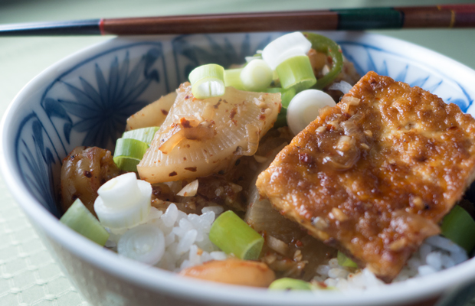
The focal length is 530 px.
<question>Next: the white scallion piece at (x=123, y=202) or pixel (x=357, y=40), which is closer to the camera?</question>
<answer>the white scallion piece at (x=123, y=202)</answer>
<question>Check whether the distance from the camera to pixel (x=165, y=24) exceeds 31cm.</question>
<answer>no</answer>
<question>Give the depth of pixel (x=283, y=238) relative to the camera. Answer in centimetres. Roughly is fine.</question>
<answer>approximately 15cm</answer>
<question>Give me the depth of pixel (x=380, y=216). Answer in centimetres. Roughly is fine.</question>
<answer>approximately 13cm</answer>
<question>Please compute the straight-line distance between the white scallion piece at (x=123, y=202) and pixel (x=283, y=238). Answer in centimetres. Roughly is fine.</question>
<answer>approximately 4cm</answer>
